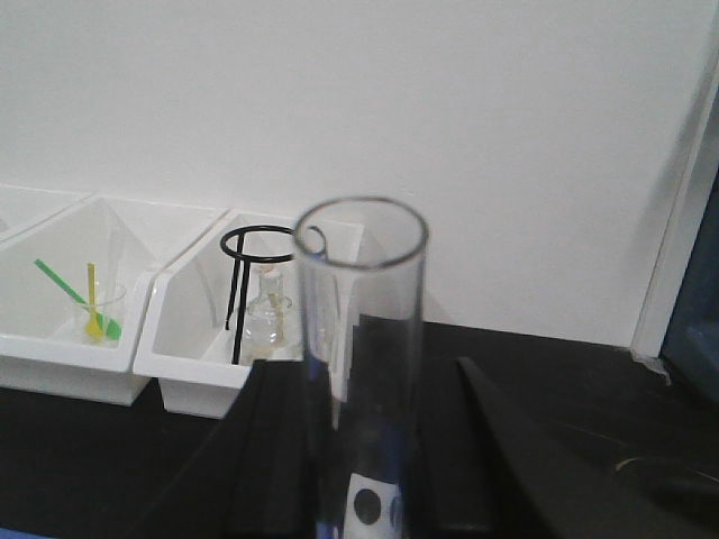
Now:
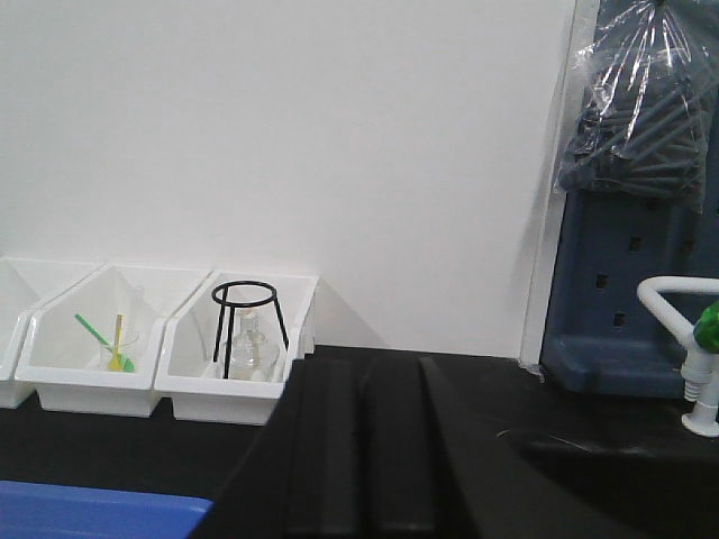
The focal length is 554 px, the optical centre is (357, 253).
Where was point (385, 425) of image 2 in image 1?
on the gripper
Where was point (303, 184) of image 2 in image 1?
[353, 97]
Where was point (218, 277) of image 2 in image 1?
[235, 219]
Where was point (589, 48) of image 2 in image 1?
out of view
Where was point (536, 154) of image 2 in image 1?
[695, 61]
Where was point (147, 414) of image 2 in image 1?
[128, 402]
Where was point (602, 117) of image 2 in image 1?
out of view
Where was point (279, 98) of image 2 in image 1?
out of view
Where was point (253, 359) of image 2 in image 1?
[275, 334]
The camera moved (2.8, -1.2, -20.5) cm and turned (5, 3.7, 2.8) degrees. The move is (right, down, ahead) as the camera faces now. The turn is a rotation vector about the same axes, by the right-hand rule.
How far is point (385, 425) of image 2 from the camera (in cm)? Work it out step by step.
Match in image 1: it moves with the camera, so can't triangulate
Estimated depth ≈ 9.2 cm
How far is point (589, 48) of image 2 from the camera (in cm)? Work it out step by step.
Match in image 1: out of view, so can't triangulate
Estimated depth ≈ 68.0 cm
